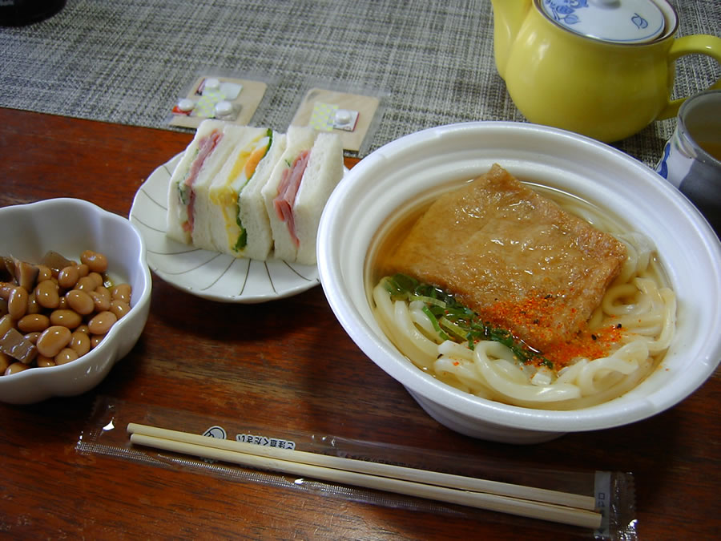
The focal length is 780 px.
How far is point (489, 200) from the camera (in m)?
0.362
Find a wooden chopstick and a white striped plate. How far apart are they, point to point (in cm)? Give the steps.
Wooden chopstick: pixel (380, 478), depth ≈ 31.4 cm
White striped plate: pixel (205, 262), depth ≈ 40.0 cm
Difference across the image ≈ 12.4 cm
Depth difference = 40.0 - 31.4 = 8.6 cm
Straight-line distance = √(difference across the image² + depth difference²) = √(12.4² + 8.6²) = 15.1 cm
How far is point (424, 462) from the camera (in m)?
0.321
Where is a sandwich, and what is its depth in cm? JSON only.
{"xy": [253, 190], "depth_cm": 38.9}
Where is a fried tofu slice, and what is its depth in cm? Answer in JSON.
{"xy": [511, 258], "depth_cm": 35.1}
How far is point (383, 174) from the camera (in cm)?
35.5
